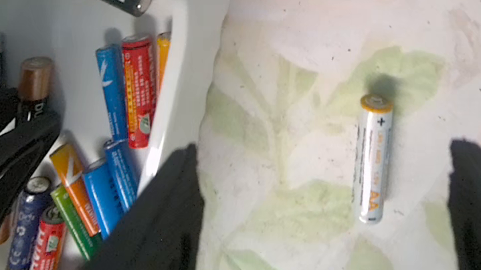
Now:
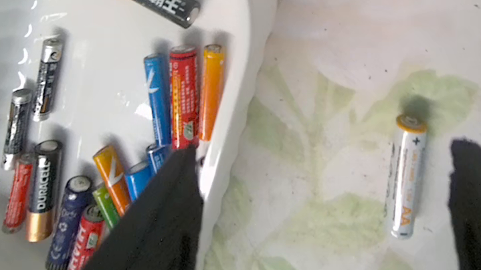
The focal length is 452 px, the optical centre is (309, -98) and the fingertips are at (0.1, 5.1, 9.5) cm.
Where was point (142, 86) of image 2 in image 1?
[95, 79]
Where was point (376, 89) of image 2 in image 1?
[339, 69]
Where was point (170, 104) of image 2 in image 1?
[125, 97]
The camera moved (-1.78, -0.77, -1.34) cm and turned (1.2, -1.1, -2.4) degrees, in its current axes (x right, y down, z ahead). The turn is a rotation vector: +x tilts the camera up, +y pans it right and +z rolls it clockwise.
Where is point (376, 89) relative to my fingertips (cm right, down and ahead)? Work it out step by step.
Match in image 1: (339, 69)
Lens distortion: small
Corrected for the turn = (339, 69) rotated by (-1.2, 1.1, 2.4) degrees = (341, 81)
Parallax in x = 341 - 376 = -35 px
Pixels from centre = 341 - 309 = 32 px
Depth = (focal length * move right - pixels from centre * move ahead) / parallax = (452 * (-1.78) - 32 * (-1.34)) / (-35) = (-804.56 - (-42.88)) / (-35) = -761.68 / (-35) = 21.8 cm
Right of the camera ~ 3.2 cm
Down from the camera ~ 8.4 cm
From the fingertips = (right, down, depth) - fingertips = (3.2, 8.4, 21.8) - (0.1, 5.1, 9.5) = (3.1, 3.3, 12.3) cm
Between the fingers? no
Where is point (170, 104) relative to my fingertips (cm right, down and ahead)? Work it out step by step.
Match in image 1: (125, 97)
Lens distortion: small
Corrected for the turn = (125, 97) rotated by (-1.2, 1.1, 2.4) degrees = (125, 99)
Parallax in x = 125 - 170 = -45 px
Pixels from centre = 125 - 309 = -184 px
Depth = (focal length * move right - pixels from centre * move ahead) / parallax = (452 * (-1.78) - (-184) * (-1.34)) / (-45) = (-804.56 - 246.56) / (-45) = -1051.12 / (-45) = 23.4 cm
Right of the camera ~ -7.2 cm
Down from the camera ~ 9.7 cm
From the fingertips = (right, down, depth) - fingertips = (-7.2, 9.7, 23.4) - (0.1, 5.1, 9.5) = (-7.3, 4.6, 13.9) cm
Between the fingers? no
